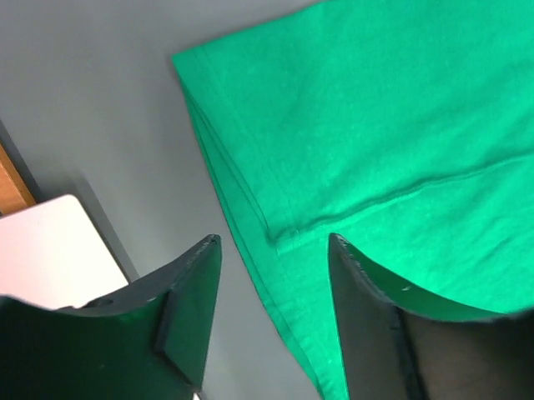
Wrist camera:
| the green cloth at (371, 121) left or right of hand | Right |
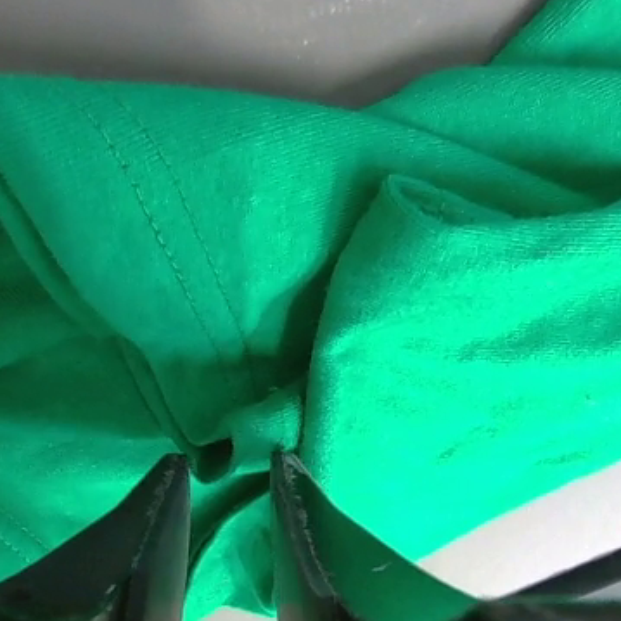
| the green cloth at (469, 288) left or right of hand | Right |
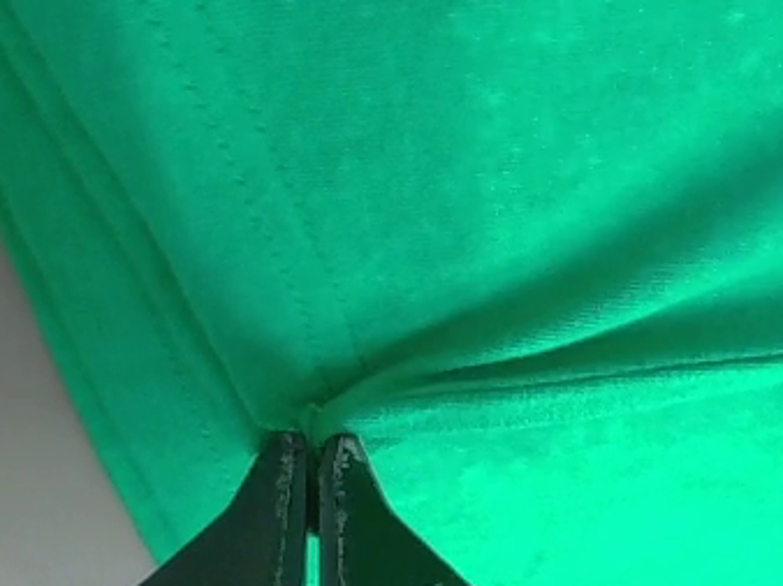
| the green fabric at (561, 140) left or right of hand | Right |
